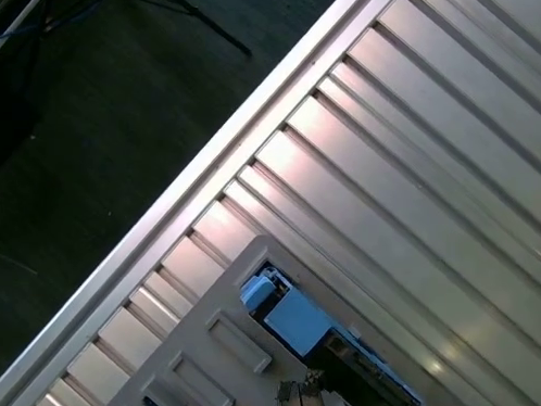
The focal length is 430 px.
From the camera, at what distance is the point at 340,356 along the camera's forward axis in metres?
0.201

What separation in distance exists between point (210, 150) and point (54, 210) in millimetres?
990

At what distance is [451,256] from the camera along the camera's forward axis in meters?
0.357

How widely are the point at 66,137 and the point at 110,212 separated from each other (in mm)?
245

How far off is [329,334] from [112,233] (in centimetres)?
108.4

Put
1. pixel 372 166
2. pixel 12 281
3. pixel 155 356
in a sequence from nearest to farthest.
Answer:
pixel 155 356 → pixel 372 166 → pixel 12 281

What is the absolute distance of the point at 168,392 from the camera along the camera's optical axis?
333 mm

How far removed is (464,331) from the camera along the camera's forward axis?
351mm

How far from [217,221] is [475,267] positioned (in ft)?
0.721

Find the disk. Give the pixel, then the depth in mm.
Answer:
(294, 316), 199 mm

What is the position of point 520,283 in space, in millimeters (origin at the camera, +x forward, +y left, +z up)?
(355, -211, -68)

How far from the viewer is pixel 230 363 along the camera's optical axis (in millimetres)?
339

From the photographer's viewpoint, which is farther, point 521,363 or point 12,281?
point 12,281

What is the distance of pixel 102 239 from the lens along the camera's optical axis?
3.872 ft

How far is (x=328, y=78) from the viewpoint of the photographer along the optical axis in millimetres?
373

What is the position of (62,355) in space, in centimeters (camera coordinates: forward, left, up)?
(35.0, 17.4, -12.8)

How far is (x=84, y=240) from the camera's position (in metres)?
1.181

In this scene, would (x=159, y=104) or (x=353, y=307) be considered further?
(x=159, y=104)
